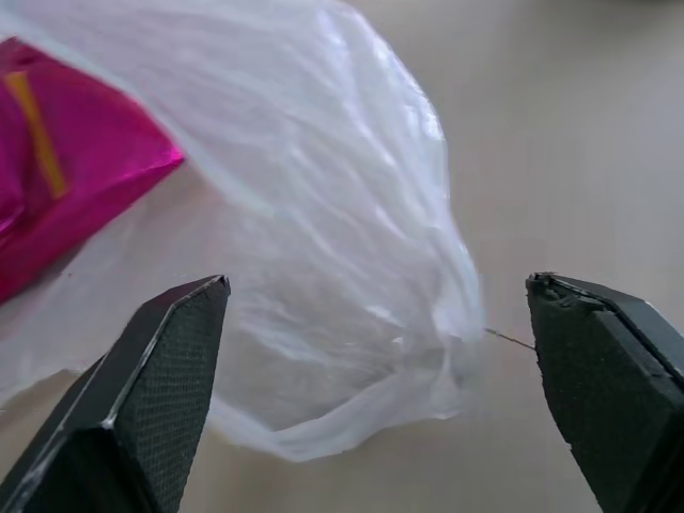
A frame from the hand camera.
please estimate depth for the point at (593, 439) approximately 2.9 inches
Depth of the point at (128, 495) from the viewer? approximately 2.3 inches
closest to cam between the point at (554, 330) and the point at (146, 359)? the point at (146, 359)
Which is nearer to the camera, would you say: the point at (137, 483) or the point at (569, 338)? the point at (137, 483)
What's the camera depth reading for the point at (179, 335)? approximately 2.9 inches
